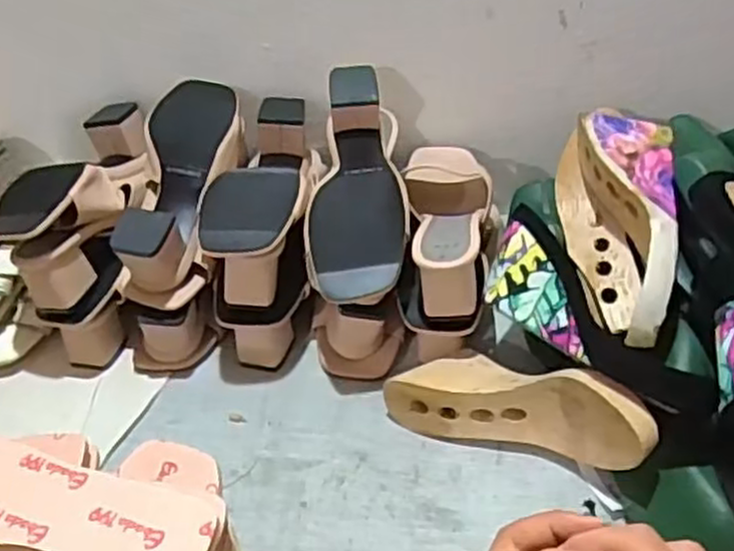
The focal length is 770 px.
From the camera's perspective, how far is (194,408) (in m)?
0.733

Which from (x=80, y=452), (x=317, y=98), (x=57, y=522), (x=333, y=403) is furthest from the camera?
(x=317, y=98)

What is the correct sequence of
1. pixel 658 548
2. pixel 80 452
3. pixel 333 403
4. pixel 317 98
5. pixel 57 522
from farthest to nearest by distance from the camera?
pixel 317 98, pixel 333 403, pixel 80 452, pixel 57 522, pixel 658 548

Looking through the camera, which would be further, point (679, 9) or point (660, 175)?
point (679, 9)

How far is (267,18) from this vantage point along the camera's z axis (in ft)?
2.593

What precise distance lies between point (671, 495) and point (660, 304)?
14.5cm

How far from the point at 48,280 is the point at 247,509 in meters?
0.273

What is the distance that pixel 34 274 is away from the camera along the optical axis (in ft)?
2.269

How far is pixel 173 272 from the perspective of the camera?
70.6 centimetres

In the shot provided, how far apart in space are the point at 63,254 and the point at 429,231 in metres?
0.333

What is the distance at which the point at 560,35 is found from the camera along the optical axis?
2.478 ft

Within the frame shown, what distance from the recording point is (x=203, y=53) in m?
0.810

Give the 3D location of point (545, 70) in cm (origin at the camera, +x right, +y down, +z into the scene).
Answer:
(18.0, -20.6, 77.2)

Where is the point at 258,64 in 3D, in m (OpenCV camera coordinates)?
(-0.115, -0.223, 0.812)

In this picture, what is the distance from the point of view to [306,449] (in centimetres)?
68.8

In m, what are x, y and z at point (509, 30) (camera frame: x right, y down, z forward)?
(0.138, -0.238, 0.745)

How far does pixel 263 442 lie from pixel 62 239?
259mm

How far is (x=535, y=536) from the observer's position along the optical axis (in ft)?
1.029

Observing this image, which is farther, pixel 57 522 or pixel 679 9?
pixel 679 9

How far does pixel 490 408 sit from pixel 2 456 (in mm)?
375

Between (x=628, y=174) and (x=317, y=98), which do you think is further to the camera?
(x=317, y=98)

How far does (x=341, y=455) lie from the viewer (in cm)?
68.1

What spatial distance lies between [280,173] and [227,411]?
231 mm
